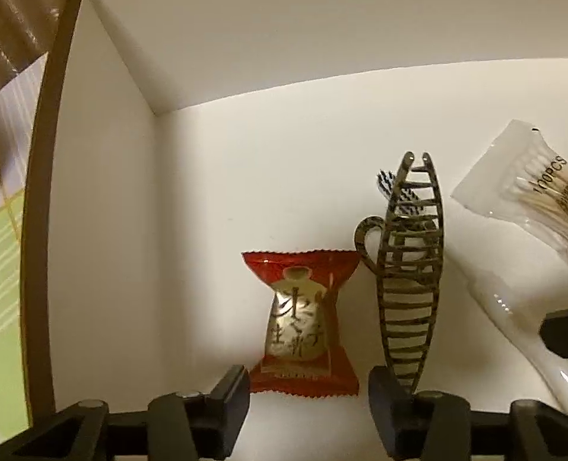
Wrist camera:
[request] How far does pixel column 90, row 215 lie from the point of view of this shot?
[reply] Around 5.9 in
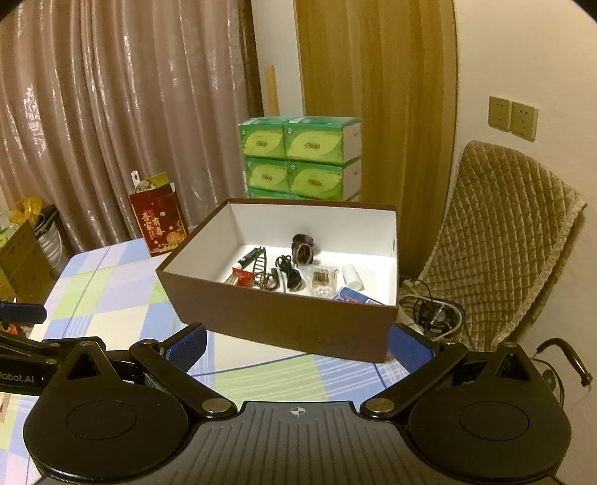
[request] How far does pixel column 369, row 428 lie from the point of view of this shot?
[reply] Around 2.0 in
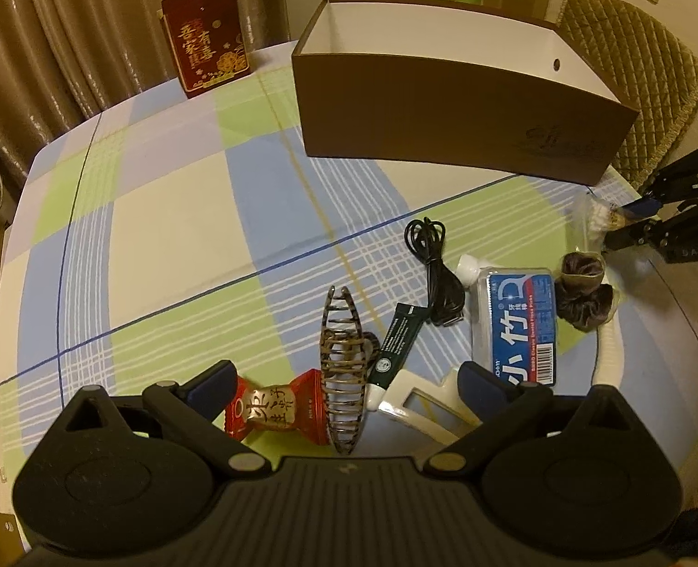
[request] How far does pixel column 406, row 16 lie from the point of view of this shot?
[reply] Around 14.5 in
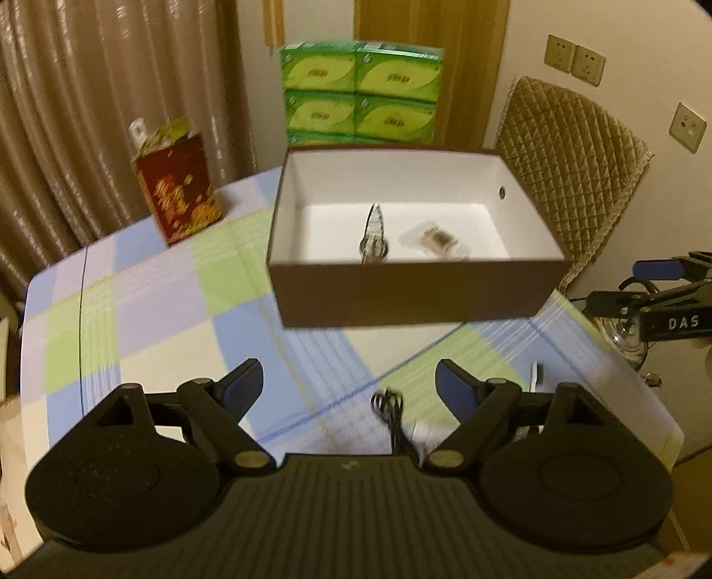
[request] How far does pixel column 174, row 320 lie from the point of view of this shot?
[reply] Around 15.5 in
